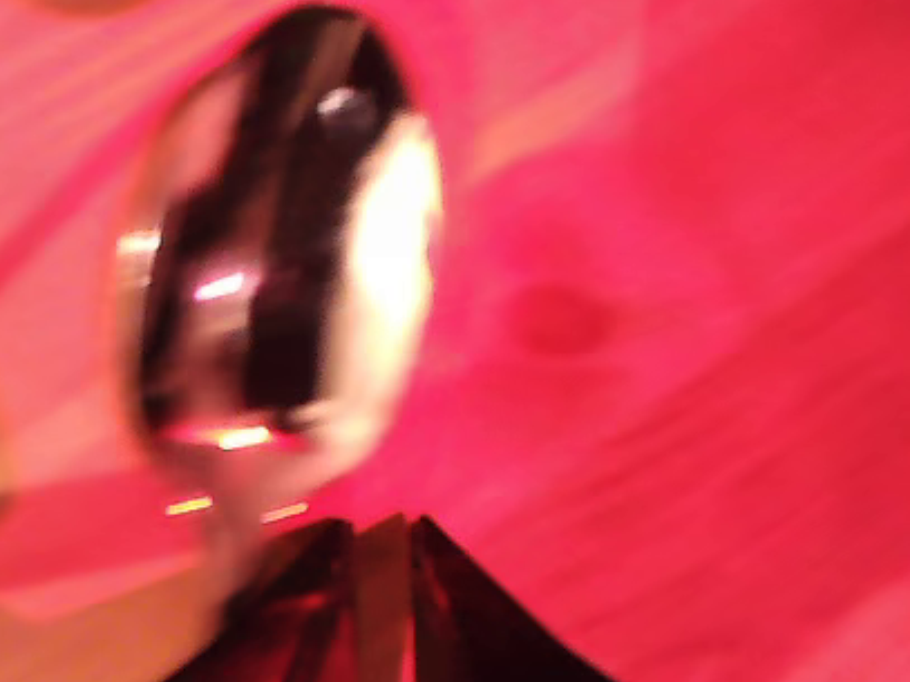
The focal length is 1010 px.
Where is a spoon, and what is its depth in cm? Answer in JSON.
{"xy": [282, 218], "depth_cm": 11.6}
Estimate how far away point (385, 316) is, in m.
0.122
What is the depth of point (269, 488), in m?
0.130
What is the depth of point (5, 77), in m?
0.129
